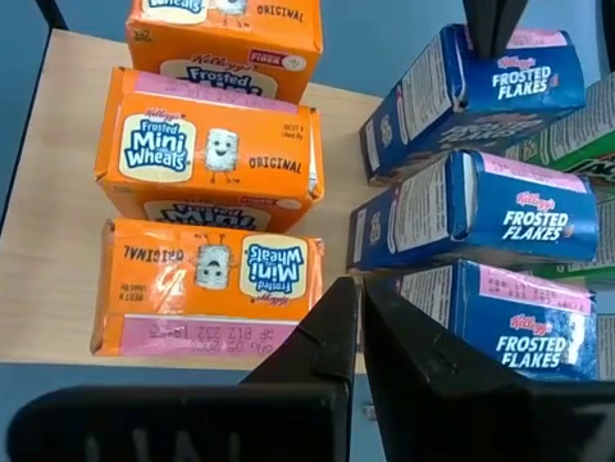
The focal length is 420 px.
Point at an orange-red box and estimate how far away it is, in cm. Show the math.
Location: (210, 290)
Opposite edges: (203, 353), (215, 228)
Size in the image = √((215 − 203)² + (353 − 228)²) = 126 px
Real size ≈ 3.9 cm
Depth = focal length × real size / size in the image = 420 × 3.9 / 126 = 13.0 cm
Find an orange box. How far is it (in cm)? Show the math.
Location: (242, 45)
Opposite edges: (131, 51), (320, 51)
Size in the image = 320 − 131 = 189 px
Real size ≈ 7.2 cm
Depth = focal length × real size / size in the image = 420 × 7.2 / 189 = 16.0 cm
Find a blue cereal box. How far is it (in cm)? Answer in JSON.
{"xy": [467, 102], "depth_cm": 18.4}
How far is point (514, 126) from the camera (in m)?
0.206
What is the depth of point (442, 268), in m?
0.173
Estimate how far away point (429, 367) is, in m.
0.063
